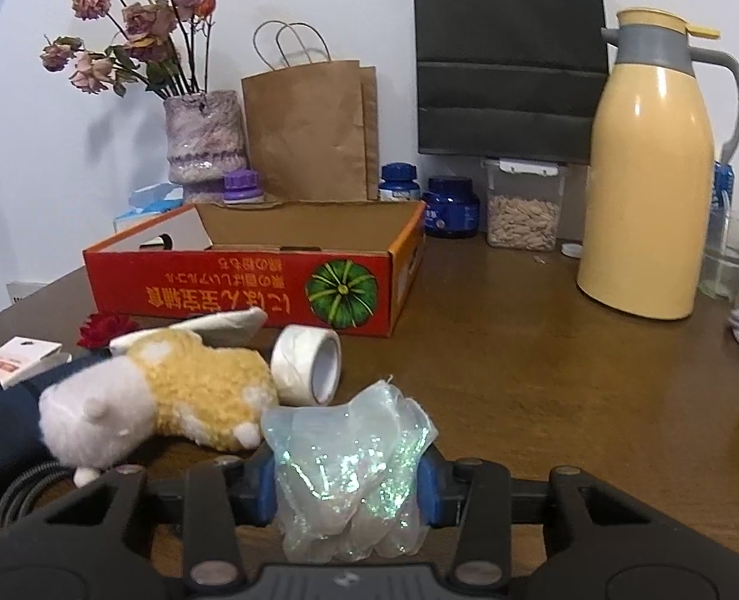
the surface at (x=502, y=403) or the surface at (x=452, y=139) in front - the surface at (x=502, y=403)
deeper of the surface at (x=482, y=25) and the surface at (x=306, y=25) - the surface at (x=306, y=25)
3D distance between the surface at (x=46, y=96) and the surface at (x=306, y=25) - 0.70 meters
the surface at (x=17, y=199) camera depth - 0.93 meters
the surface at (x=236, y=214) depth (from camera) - 0.59 meters
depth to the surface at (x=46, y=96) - 0.79 meters
